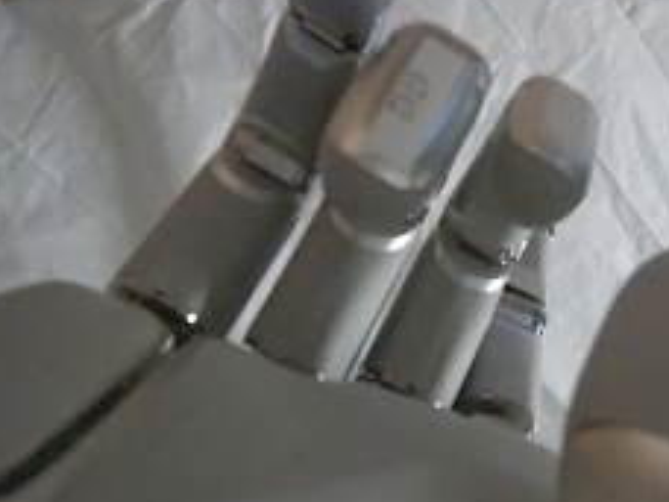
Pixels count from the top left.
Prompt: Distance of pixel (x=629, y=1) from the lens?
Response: That's 62.0 centimetres.

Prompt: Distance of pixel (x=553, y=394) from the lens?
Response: That's 69.8 centimetres.

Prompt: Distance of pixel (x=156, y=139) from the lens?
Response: That's 62.6 centimetres.

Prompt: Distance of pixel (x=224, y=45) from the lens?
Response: That's 60.7 centimetres.

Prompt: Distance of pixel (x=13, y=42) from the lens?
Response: That's 63.0 centimetres.

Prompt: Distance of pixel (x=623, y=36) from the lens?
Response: That's 62.6 centimetres.

